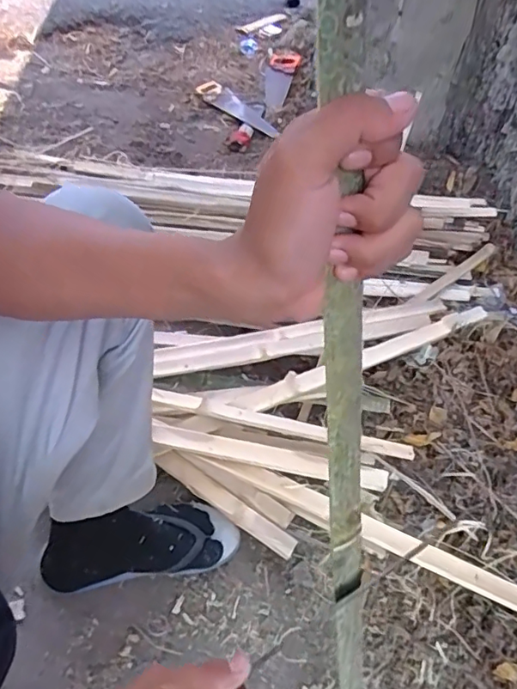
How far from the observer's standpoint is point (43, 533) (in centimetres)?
60.2

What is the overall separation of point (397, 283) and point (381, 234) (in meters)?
0.874

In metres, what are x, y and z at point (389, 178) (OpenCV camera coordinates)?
(0.061, -0.077, 0.249)

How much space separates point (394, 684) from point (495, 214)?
3.045 feet

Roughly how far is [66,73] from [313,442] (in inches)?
70.04

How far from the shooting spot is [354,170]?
0.831ft

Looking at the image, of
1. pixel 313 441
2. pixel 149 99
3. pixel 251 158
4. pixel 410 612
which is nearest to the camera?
pixel 410 612

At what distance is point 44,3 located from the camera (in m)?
2.214

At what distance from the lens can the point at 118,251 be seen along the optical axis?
30.5cm

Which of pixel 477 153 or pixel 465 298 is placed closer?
pixel 465 298

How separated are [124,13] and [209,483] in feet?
7.348

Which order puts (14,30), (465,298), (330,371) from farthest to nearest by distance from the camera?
(14,30)
(465,298)
(330,371)

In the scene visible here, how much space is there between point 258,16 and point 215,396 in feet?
6.895

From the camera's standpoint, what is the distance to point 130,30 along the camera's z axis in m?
2.163

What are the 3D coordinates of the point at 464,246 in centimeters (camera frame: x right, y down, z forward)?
(44.6, -21.3, 116.4)

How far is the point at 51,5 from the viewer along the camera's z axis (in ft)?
7.289

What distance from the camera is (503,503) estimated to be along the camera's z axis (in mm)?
796

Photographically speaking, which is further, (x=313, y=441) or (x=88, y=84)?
(x=88, y=84)

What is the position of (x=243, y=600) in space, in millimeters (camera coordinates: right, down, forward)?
(-20, 344, 720)

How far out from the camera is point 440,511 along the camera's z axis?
0.797m

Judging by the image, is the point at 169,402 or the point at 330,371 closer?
the point at 330,371

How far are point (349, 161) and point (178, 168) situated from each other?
4.391 feet

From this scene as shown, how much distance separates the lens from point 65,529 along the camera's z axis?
0.638 metres
